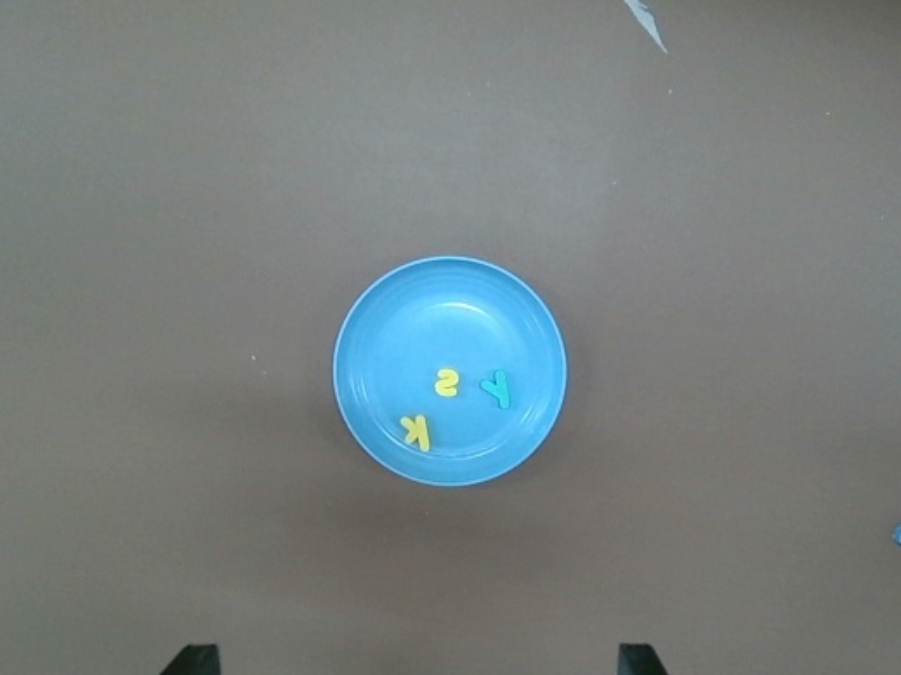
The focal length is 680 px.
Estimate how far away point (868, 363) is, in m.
0.600
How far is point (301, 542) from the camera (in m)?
0.624
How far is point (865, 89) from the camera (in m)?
0.556
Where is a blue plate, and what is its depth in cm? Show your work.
Position in the image: (448, 349)
Endpoints: (334, 371), (566, 371)
Apparent size = 566 - 334 = 232 px
Physical size ≈ 19.7 cm
Depth = focal length · physical size / apparent size = 680 · 19.7 / 232 = 57.7 cm
